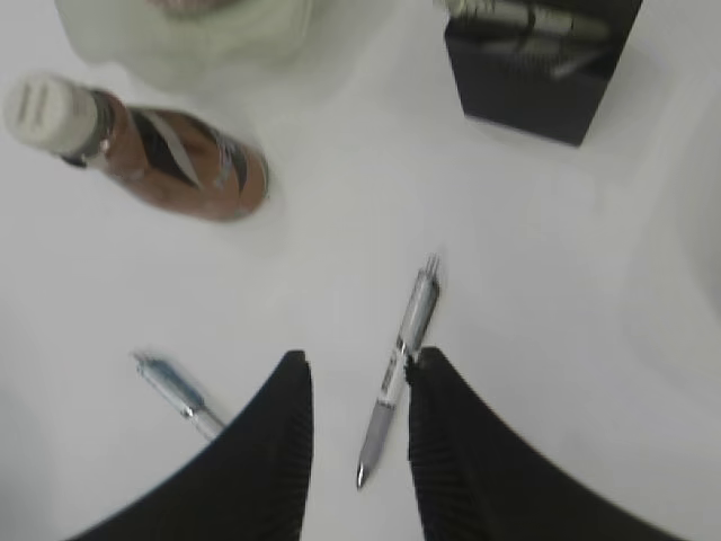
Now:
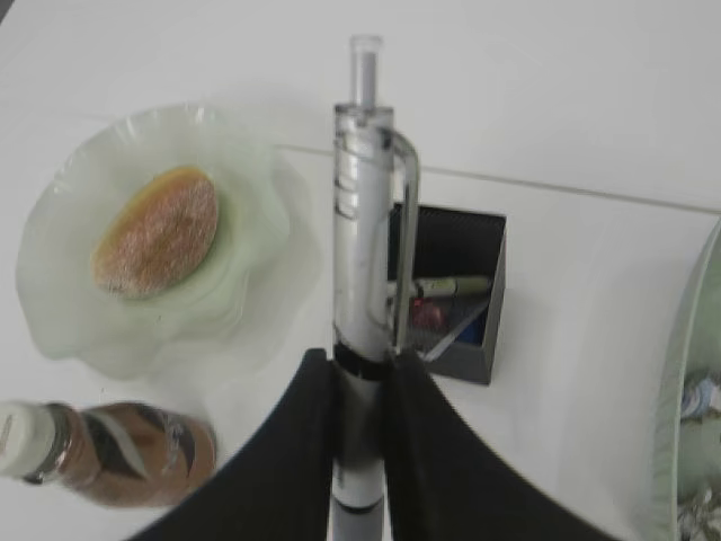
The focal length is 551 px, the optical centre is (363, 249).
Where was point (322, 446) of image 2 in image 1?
on the gripper
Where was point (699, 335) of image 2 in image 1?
out of view
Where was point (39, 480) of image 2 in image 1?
[83, 164]
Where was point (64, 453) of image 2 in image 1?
[108, 141]
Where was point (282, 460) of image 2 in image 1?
on the gripper
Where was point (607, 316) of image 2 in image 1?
out of view
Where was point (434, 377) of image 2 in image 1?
[515, 132]
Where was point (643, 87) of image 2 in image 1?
out of view
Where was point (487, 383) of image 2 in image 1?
[578, 144]
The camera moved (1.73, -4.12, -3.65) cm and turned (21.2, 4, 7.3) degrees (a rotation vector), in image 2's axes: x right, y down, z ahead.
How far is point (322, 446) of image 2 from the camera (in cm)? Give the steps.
Same point in image 1: it moves with the camera, so can't triangulate
Depth ≈ 8.5 cm
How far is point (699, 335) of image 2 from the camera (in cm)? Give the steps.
Same point in image 1: out of view, so can't triangulate
Depth ≈ 34.4 cm
